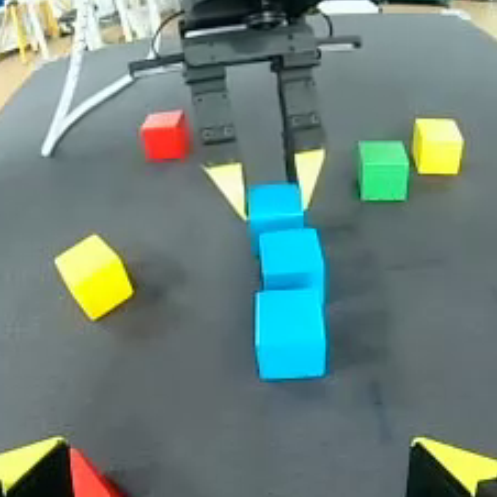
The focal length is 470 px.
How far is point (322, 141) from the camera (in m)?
0.265
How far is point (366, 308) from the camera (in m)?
0.239
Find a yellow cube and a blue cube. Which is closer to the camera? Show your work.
Yellow cube: at (93, 271), depth ≈ 23.9 cm
Blue cube: at (289, 315), depth ≈ 20.3 cm
Comparison: 20.3 < 23.9
Closer to the camera: blue cube
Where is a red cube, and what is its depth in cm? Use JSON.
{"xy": [166, 128], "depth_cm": 34.4}
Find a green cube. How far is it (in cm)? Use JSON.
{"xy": [385, 166], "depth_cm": 27.9}
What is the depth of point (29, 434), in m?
0.207
